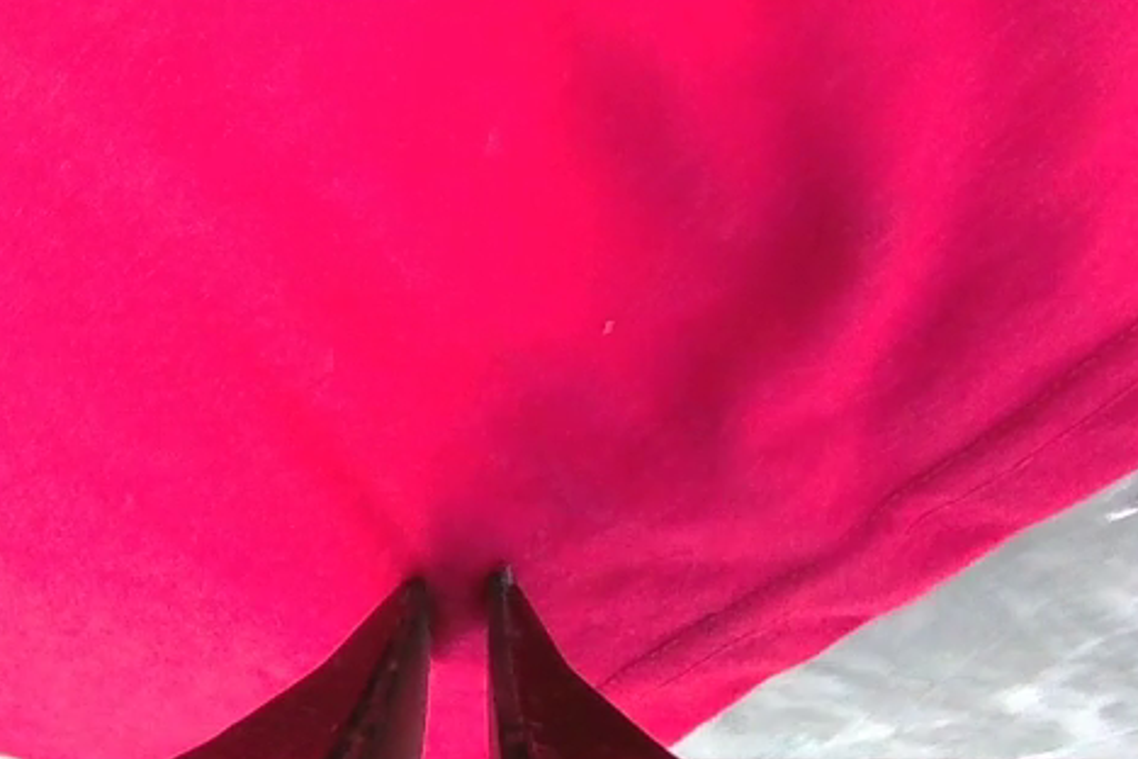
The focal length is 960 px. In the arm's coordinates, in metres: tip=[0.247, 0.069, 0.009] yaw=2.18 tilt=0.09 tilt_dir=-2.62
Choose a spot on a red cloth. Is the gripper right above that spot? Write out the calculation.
Red cloth: at (186, 276)
Spot straight below the gripper: (454, 602)
Error right in the picture ≈ -0.028 m
Error up in the picture ≈ 0.059 m
Picture right, in the arm's axes = (cos(yaw), sin(yaw)) = (cos(2.18), sin(2.18)) = (-0.572, 0.820)
Picture up, in the arm's axes = (-sin(yaw), cos(yaw)) = (-0.820, -0.572)
Move = error right * picture right + error up * picture up = -0.028 * (-0.572, 0.820) + 0.059 * (-0.820, -0.572) = (-0.032, -0.057) m
Goal = tip + move = (0.247, 0.069) + (-0.032, -0.057) = (0.215, 0.012) m
Length of the move = sqrt((-0.032)^2 + (-0.057)^2) = 0.065 m
Lined up (within 0.02 m)? 0.065 >= 0.02, so no
